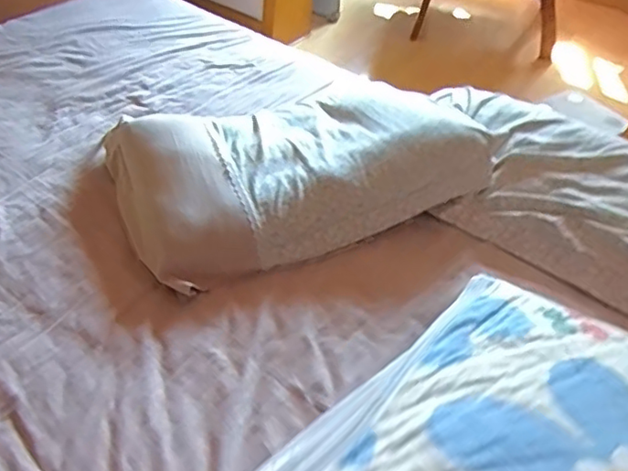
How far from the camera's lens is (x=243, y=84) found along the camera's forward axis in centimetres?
149.4

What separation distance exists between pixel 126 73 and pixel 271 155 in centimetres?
54.2

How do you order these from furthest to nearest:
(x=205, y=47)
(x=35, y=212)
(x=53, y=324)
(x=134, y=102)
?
(x=205, y=47), (x=134, y=102), (x=35, y=212), (x=53, y=324)

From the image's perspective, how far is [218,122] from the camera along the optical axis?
1.251 meters

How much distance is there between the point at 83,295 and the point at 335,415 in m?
0.508

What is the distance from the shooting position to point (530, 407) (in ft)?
2.573

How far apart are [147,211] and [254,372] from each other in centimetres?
35.7

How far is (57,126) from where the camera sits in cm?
131.3

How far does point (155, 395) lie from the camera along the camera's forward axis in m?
0.878

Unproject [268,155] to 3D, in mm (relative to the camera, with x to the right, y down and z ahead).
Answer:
(-92, -157, 1161)

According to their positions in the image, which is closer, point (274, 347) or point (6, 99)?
point (274, 347)

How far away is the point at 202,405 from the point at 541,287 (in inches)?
25.18

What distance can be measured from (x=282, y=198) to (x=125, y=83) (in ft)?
2.022

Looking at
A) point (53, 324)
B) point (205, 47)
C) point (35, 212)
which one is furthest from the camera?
point (205, 47)

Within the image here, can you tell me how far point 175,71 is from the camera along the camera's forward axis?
148.7 cm

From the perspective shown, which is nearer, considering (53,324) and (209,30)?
(53,324)

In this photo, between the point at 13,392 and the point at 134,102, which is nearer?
the point at 13,392

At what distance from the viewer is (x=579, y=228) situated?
1155 mm

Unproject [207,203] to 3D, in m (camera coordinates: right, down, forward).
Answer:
(-0.191, -0.057, 1.040)

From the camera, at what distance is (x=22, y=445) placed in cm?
79.3

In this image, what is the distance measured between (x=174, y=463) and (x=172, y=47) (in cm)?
114.8

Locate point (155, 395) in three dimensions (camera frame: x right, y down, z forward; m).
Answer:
(-0.240, 0.242, 0.878)

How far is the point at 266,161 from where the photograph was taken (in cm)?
115.2
